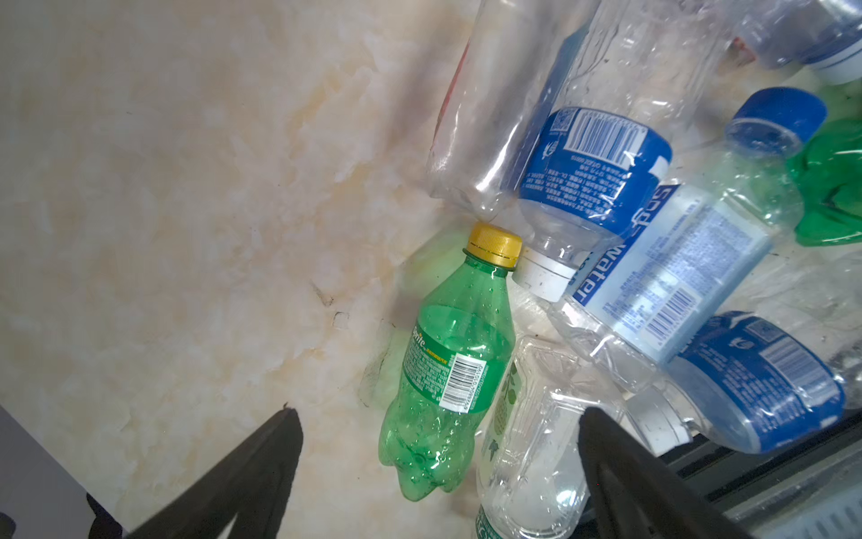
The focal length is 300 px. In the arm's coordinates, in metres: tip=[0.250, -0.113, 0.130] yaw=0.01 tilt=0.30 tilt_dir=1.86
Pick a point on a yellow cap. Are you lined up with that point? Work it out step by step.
Yellow cap: pixel (495, 245)
Spot straight below the gripper: (444, 332)
Offset right in the picture ≈ 0.027 m
Offset up in the picture ≈ 0.044 m
Picture right, in the arm's axes = (cos(yaw), sin(yaw)) = (cos(0.01), sin(0.01)) = (1.000, 0.010)
Picture up, in the arm's axes = (-sin(yaw), cos(yaw)) = (-0.010, 1.000)
Move = offset right × picture right + offset up × picture up = 0.027 × (1.000, 0.010) + 0.044 × (-0.010, 1.000) = (0.027, 0.044) m
Target = tip + move = (0.250, -0.113) + (0.027, 0.044) = (0.277, -0.069) m
Length of the move = √(0.027² + 0.044²) = 0.052 m
Lined up (within 0.02 m)? 0.052 ≥ 0.02, so no
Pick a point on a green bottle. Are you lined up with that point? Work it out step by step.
Green bottle: pixel (462, 341)
Spot straight below the gripper: (444, 332)
Offset right in the picture ≈ 0.010 m
Offset up in the picture ≈ -0.003 m
Picture right, in the arm's axes = (cos(yaw), sin(yaw)) = (cos(0.01), sin(0.01)) = (1.000, 0.010)
Picture up, in the arm's axes = (-sin(yaw), cos(yaw)) = (-0.010, 1.000)
Move = offset right × picture right + offset up × picture up = 0.010 × (1.000, 0.010) + (-0.003) × (-0.010, 1.000) = (0.010, -0.003) m
Target = tip + move = (0.250, -0.113) + (0.010, -0.003) = (0.260, -0.116) m
Length of the move = √(0.010² + (-0.003)²) = 0.010 m
Lined up (within 0.02 m)? 0.010 < 0.02, so yes
